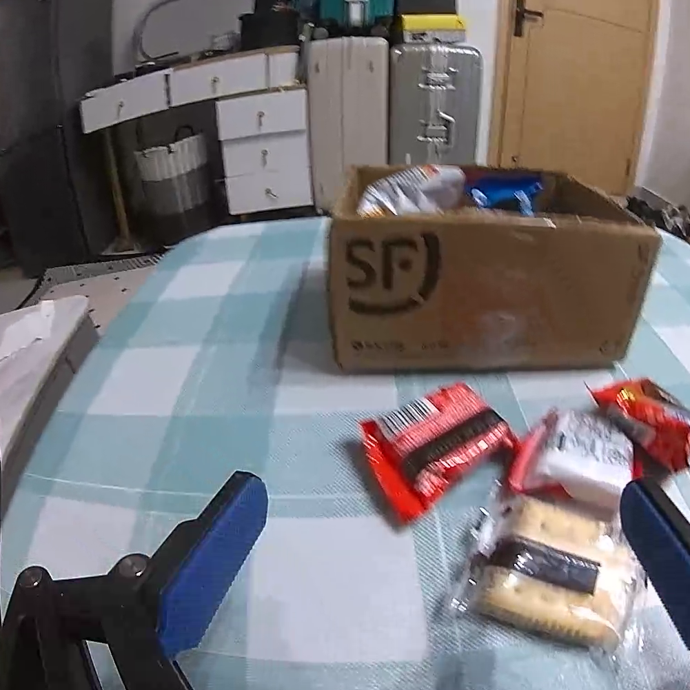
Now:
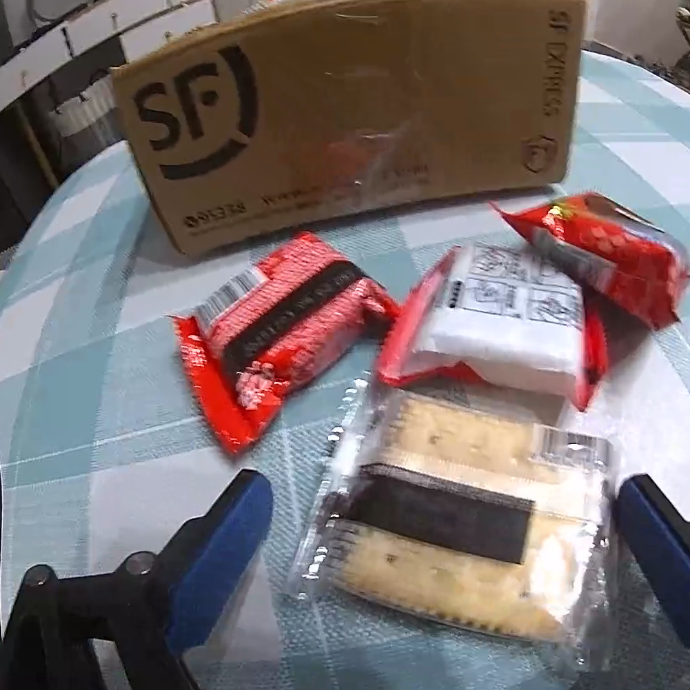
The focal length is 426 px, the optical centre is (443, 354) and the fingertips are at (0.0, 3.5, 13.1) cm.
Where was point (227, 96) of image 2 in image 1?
[418, 267]
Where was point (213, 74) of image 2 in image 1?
[413, 248]
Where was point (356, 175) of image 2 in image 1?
[487, 341]
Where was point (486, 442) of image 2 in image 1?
[572, 530]
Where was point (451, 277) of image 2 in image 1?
[557, 429]
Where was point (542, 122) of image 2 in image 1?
[617, 322]
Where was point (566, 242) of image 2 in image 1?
[628, 415]
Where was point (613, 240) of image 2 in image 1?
[657, 416]
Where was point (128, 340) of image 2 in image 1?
[290, 423]
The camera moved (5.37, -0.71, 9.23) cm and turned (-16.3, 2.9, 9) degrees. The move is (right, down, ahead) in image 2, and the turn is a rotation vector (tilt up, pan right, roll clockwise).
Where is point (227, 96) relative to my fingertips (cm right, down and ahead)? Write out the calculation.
Match in image 1: (418, 267)
Lens distortion: too large to triangulate
Depth by eye ≈ 14.6 cm
Right of the camera ≈ -9.6 cm
Down from the camera ≈ -11.5 cm
From the fingertips = (right, down, depth) - fingertips = (-9.6, -11.5, 14.6) - (0.0, 3.5, 13.1) = (-9.6, -15.0, 1.5) cm
Between the fingers? no
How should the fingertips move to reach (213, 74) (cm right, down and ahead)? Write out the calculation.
Match in image 1: (413, 248)
Lens distortion: too large to triangulate
Depth by eye ≈ 13.6 cm
Right of the camera ≈ -10.1 cm
Down from the camera ≈ -12.3 cm
From the fingertips = (right, down, depth) - fingertips = (-10.1, -12.3, 13.6) - (0.0, 3.5, 13.1) = (-10.1, -15.8, 0.5) cm
Between the fingers? no
